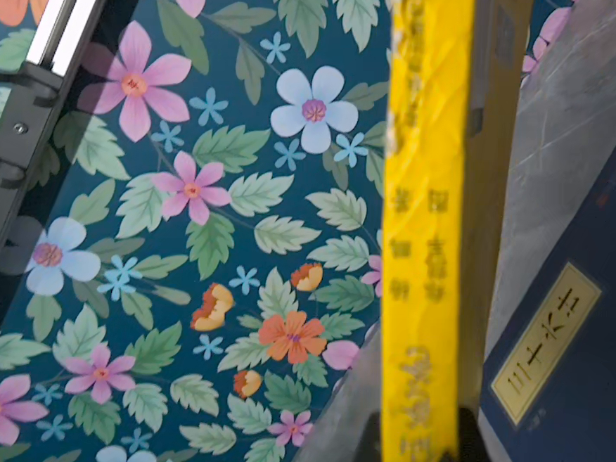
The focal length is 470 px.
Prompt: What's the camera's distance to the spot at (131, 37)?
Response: The camera is separated from the spot at (131, 37) by 43.5 centimeters.

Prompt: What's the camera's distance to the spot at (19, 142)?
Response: The camera is separated from the spot at (19, 142) by 43.9 centimeters.

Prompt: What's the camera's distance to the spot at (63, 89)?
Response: The camera is separated from the spot at (63, 89) by 42.4 centimeters.

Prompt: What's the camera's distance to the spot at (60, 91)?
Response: The camera is separated from the spot at (60, 91) by 42.3 centimeters.

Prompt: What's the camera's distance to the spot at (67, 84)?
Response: The camera is separated from the spot at (67, 84) by 43.7 centimeters.

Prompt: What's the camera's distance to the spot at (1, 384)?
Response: The camera is separated from the spot at (1, 384) by 60.0 centimeters.

